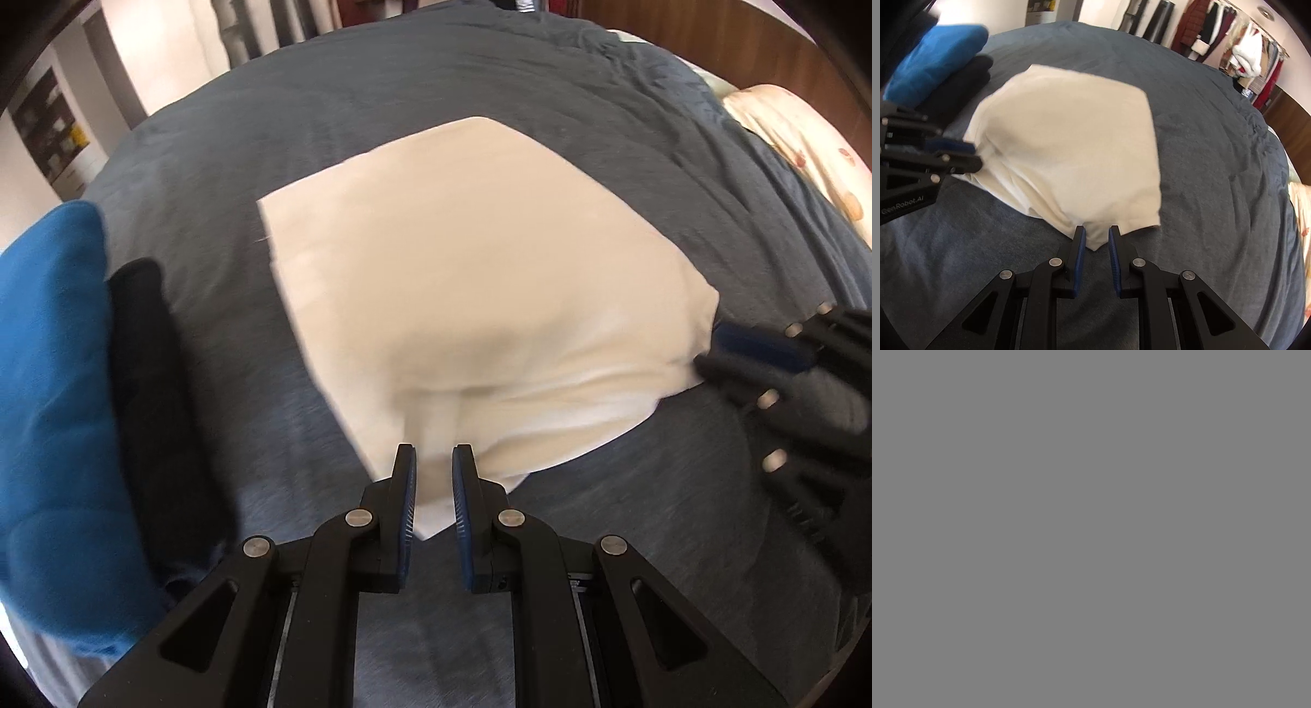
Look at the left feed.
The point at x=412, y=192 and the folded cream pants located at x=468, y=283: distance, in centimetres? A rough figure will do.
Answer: 9 centimetres
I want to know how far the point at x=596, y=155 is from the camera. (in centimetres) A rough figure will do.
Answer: 22 centimetres
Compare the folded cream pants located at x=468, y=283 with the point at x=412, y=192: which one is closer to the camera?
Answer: the folded cream pants located at x=468, y=283
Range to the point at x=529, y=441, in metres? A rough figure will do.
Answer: 0.13 metres
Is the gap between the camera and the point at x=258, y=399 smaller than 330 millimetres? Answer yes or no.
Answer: yes
